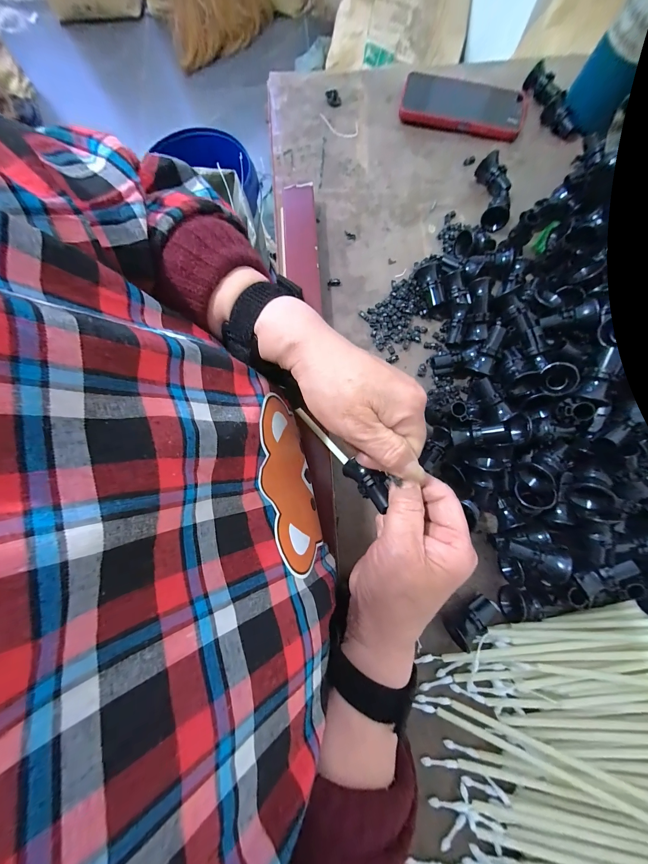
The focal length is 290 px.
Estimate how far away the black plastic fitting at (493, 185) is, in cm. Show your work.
Opposite edges: (489, 153), (498, 230)
Physical span ≈ 9.9 cm
Span in pixels = sqrt((498 - 489)^2 + (230 - 153)^2) = 78 px
Distance from the camera = focal length * physical span / span in pixels = 290 * 9.9 / 78 = 36.8 cm
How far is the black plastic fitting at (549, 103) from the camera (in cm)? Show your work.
Opposite edges: (532, 68), (571, 139)
Physical span ≈ 11.1 cm
Span in pixels = sqrt((571 - 532)^2 + (139 - 68)^2) = 81 px
Distance from the camera = focal length * physical span / span in pixels = 290 * 11.1 / 81 = 39.7 cm
